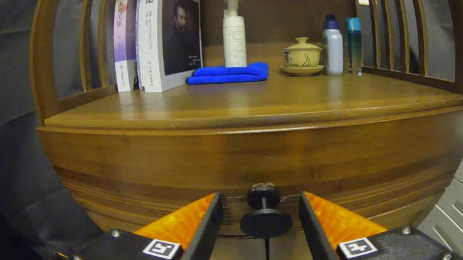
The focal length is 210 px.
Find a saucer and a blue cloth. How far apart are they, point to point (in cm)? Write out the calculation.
Saucer: at (293, 70), depth ≈ 36.0 cm
Blue cloth: at (215, 74), depth ≈ 33.6 cm
Difference across the image ≈ 13.5 cm
Depth difference = 36.0 − 33.6 = 2.4 cm
Straight-line distance = √(difference across the image² + depth difference²) = √(13.5² + 2.4²) = 13.7 cm
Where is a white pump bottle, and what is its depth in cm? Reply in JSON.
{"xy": [235, 46], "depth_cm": 35.9}
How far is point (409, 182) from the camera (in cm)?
15.5
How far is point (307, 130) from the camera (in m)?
0.14
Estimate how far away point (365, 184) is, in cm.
15.1
